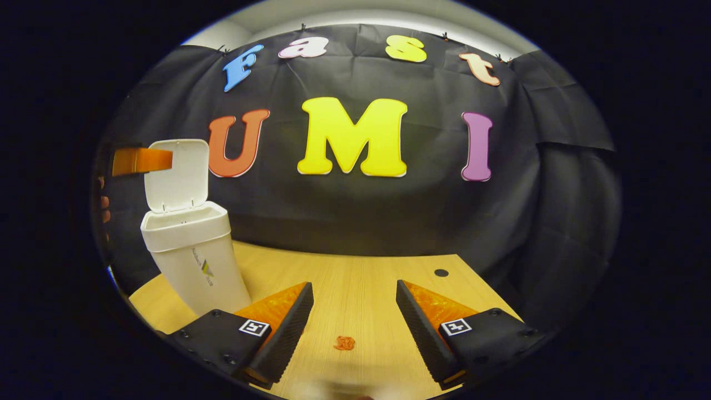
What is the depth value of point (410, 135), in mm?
Approximately 568 millimeters.
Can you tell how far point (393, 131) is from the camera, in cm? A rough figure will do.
Approximately 57 centimeters.
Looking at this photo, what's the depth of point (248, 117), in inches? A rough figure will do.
Approximately 22 inches.
